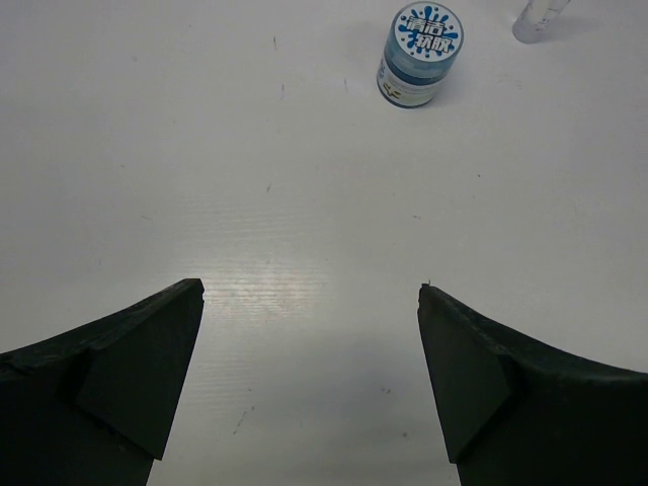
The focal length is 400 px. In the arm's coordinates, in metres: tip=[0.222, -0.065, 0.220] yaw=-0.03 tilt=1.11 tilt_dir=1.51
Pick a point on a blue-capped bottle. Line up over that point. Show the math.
Blue-capped bottle: at (423, 43)
Spot straight below the gripper: (302, 318)
Error right in the picture: about 0.097 m
Error up in the picture: about 0.229 m
Picture right, in the arm's axes = (cos(yaw), sin(yaw)) = (cos(-0.03), sin(-0.03)) = (1.000, -0.030)
Picture up, in the arm's axes = (-sin(yaw), cos(yaw)) = (0.030, 1.000)
Move = error right * picture right + error up * picture up = 0.097 * (1.000, -0.030) + 0.229 * (0.030, 1.000) = (0.104, 0.226) m
Target = tip + move = (0.222, -0.065) + (0.104, 0.226) = (0.326, 0.161) m
Distance to move = sqrt(0.104^2 + 0.226^2) = 0.249 m
Lined up before moving (within 0.02 m)? 0.249 >= 0.02, so no
